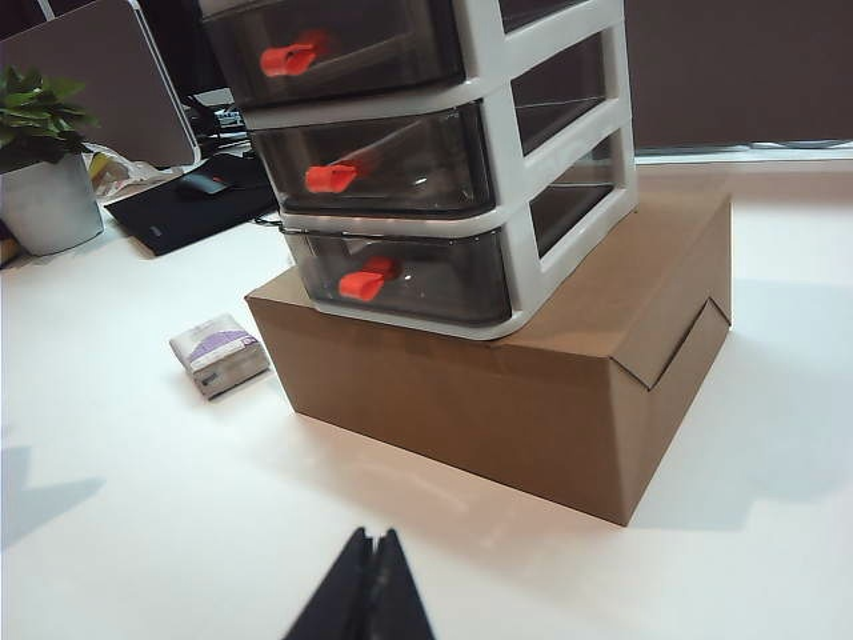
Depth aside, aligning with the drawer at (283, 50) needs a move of 5.5 centimeters left and 4.6 centimeters up.
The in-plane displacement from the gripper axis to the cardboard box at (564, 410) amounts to 6.2 centimeters right and 8.9 centimeters down.
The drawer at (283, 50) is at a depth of 24.1 centimeters.
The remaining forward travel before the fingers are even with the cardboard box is 14.1 centimeters.
